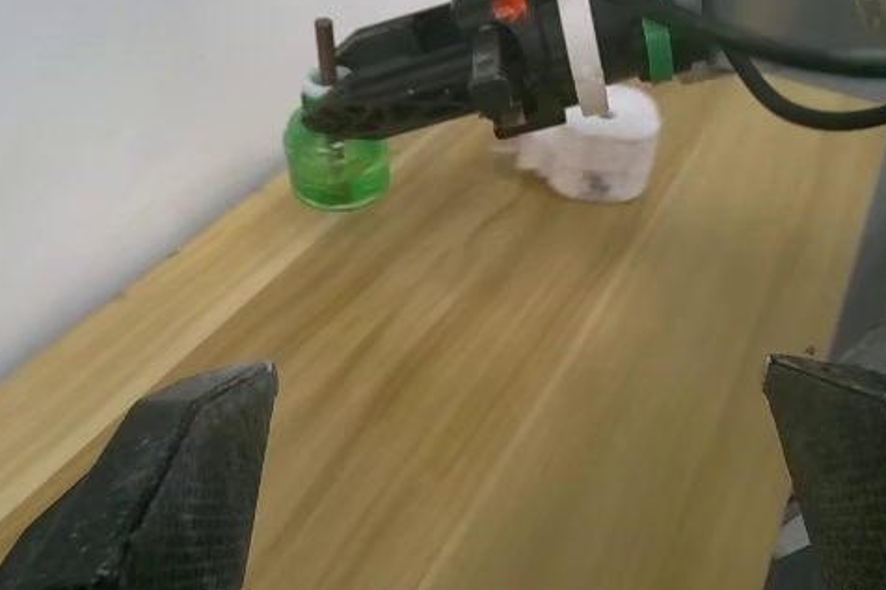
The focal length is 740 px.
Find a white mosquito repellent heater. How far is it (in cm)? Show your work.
Position in the image: (598, 157)
Endpoints: (546, 183), (659, 122)
Apparent size = sqrt((659 - 546)^2 + (183 - 122)^2) = 128 px
Real size: about 6.6 cm
Distance from the camera = focal length * real size / apparent size = 740 * 6.6 / 128 = 38.2 cm
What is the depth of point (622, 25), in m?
0.241
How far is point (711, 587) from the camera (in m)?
0.246
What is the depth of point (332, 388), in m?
0.302
